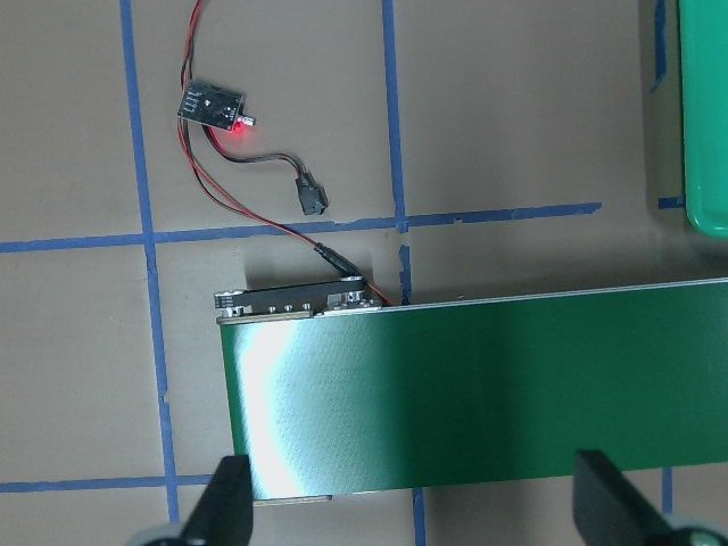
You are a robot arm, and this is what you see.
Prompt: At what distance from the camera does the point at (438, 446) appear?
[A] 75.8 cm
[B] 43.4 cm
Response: [B]

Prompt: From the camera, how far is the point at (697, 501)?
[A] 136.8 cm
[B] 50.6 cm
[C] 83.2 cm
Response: [B]

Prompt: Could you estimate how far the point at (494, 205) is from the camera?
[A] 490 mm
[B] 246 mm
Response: [A]

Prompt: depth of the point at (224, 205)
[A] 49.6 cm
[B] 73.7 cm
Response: [A]

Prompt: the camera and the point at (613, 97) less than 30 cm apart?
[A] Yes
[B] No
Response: [B]

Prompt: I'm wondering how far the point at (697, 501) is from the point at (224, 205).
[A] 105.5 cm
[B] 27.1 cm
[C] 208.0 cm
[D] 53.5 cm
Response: [D]

